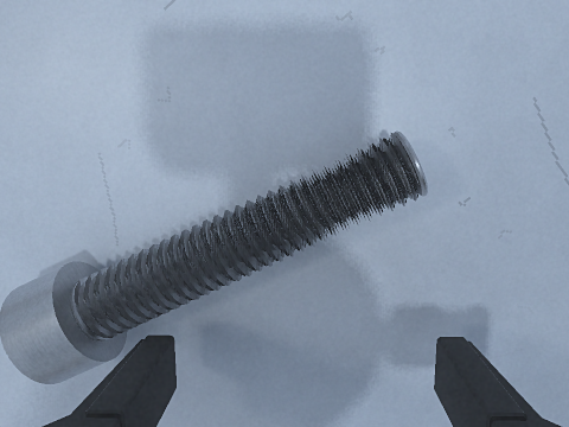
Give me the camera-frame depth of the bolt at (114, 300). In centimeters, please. The camera is 12.0cm from the bolt at (114, 300).
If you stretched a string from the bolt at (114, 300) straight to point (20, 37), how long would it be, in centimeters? They're about 8.3cm apart.
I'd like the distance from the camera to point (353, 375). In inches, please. About 5.8in.
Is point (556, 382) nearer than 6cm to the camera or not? nope
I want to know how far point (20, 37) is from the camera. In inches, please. I'd say 5.2in.
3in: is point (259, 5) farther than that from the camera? yep
